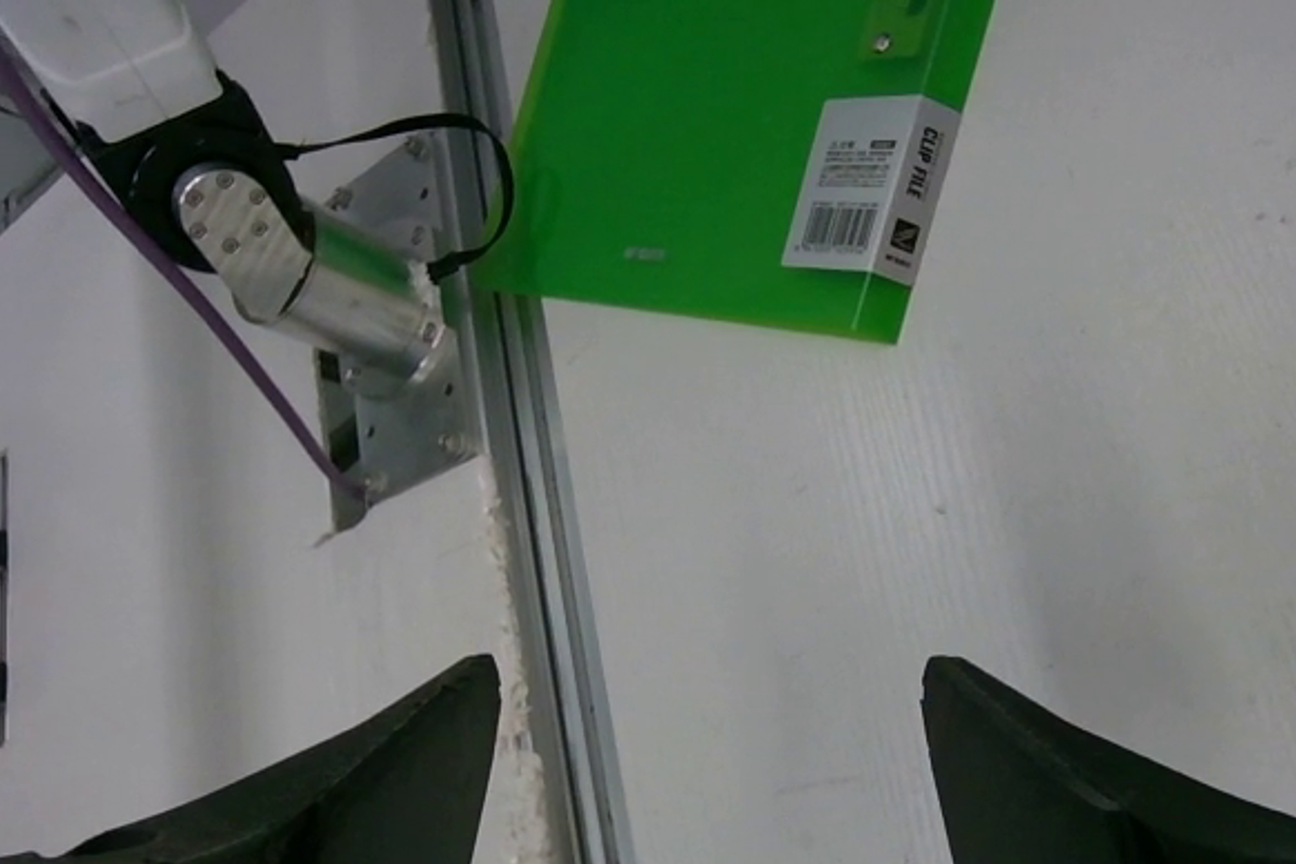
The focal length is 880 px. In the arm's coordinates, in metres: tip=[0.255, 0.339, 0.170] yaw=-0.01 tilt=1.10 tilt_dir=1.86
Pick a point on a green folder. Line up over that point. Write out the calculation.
Green folder: at (686, 165)
Spot straight below the gripper: (970, 684)
Error right in the picture ≈ -0.111 m
Error up in the picture ≈ 0.235 m
Picture right, in the arm's axes = (cos(yaw), sin(yaw)) = (cos(-0.01), sin(-0.01)) = (1.000, -0.010)
Picture up, in the arm's axes = (-sin(yaw), cos(yaw)) = (0.010, 1.000)
Move = error right * picture right + error up * picture up = -0.111 * (1.000, -0.010) + 0.235 * (0.010, 1.000) = (-0.109, 0.236) m
Goal = tip + move = (0.255, 0.339) + (-0.109, 0.236) = (0.146, 0.575) m
Length of the move = sqrt((-0.109)^2 + 0.236^2) = 0.260 m
Lined up before the move (within 0.02 m)? 0.260 >= 0.02, so no
